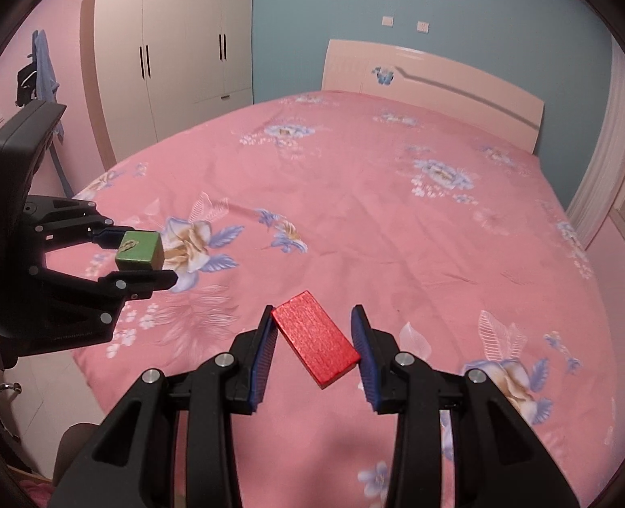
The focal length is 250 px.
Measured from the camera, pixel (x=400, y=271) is 0.403 m away.
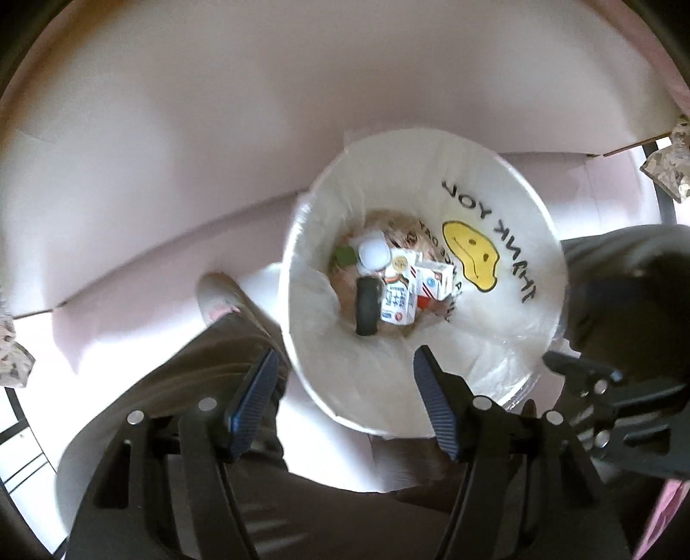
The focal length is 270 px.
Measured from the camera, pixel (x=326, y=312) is 0.277 m away.
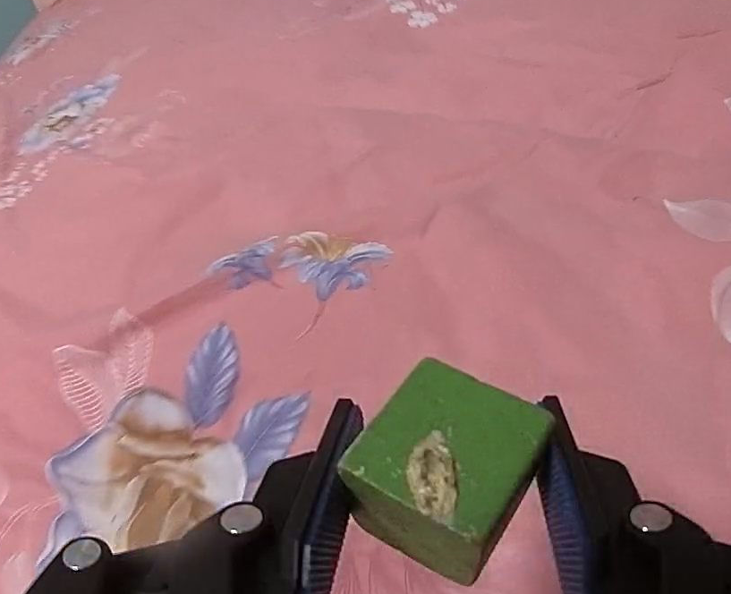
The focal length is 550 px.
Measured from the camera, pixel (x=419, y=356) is 0.337 m away.
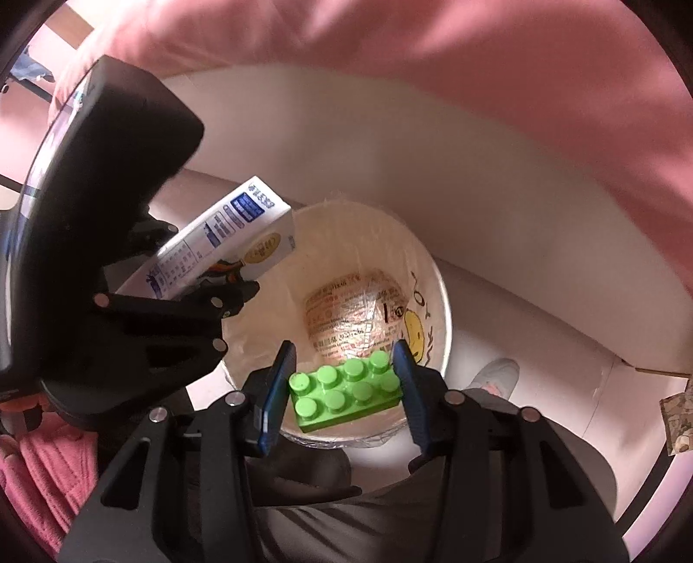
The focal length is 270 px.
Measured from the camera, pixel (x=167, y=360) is 0.086 m away.
